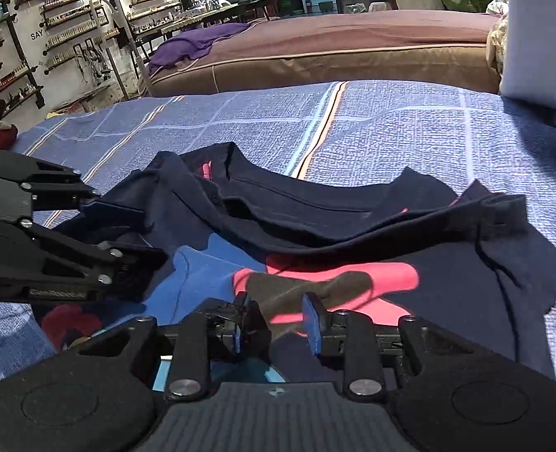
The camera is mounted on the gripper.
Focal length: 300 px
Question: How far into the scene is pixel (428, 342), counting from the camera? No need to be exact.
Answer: 3 inches

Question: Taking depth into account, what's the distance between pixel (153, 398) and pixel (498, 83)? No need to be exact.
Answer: 38 inches

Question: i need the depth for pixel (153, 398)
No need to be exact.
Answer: 2 inches

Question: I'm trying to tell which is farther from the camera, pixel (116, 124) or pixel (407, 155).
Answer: pixel (116, 124)

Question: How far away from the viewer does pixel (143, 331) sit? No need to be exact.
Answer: 3 inches

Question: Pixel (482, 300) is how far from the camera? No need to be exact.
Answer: 5 inches

